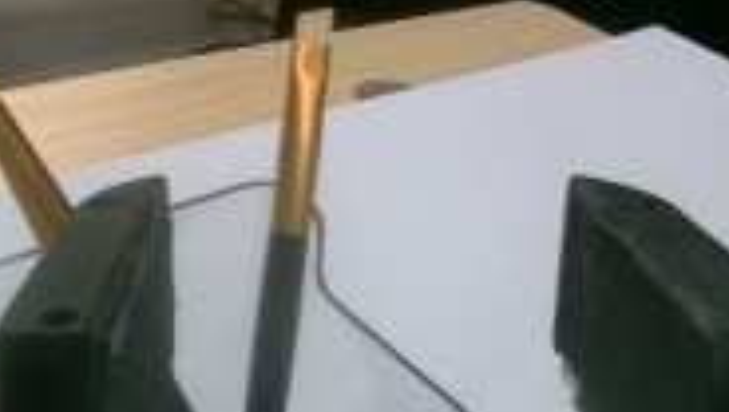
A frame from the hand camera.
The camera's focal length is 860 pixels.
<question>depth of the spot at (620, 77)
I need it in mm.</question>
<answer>Roughly 529 mm from the viewpoint.</answer>
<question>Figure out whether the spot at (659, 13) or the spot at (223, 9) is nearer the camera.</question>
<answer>The spot at (659, 13) is closer to the camera.</answer>
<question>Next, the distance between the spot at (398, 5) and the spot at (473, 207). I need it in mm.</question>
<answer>About 1337 mm, straight-line.</answer>
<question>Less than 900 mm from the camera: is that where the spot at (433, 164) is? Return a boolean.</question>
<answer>True</answer>
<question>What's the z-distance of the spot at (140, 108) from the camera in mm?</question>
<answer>Looks like 408 mm.</answer>
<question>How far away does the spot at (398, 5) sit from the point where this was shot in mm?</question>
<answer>Estimated at 1645 mm.</answer>
